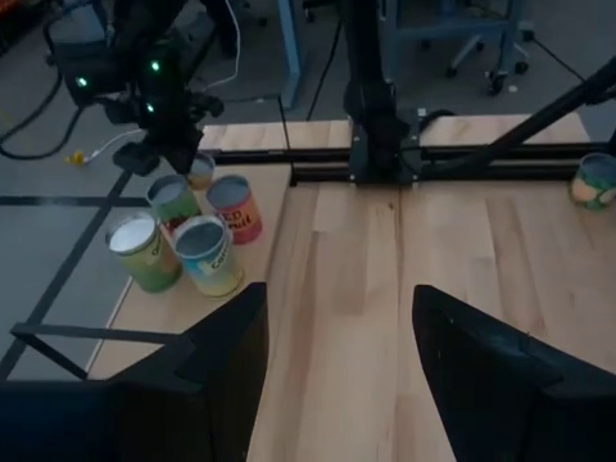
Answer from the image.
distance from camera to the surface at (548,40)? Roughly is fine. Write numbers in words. Eight feet
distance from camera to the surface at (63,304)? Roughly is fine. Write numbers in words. Six feet
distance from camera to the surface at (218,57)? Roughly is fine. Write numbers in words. Ten feet
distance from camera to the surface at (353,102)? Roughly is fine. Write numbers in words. Two feet
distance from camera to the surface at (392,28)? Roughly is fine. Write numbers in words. Seven feet
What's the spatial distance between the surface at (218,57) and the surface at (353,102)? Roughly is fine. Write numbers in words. Nine feet
